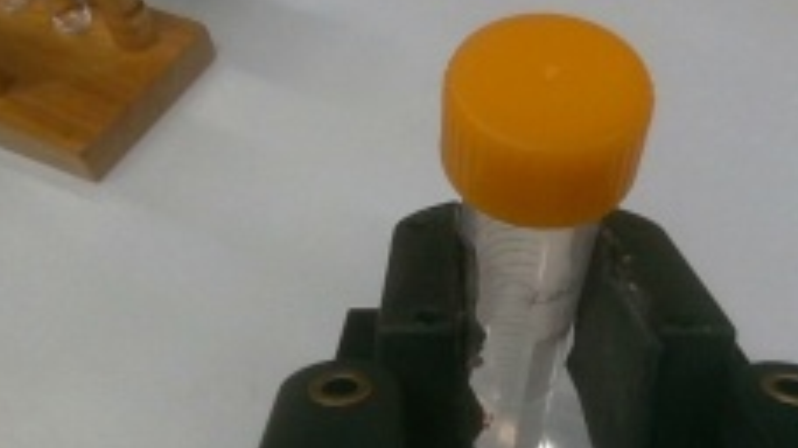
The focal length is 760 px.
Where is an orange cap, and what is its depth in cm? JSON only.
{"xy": [547, 89], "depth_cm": 6.0}
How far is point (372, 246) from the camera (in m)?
0.226
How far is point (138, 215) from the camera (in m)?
0.234
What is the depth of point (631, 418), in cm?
7.8
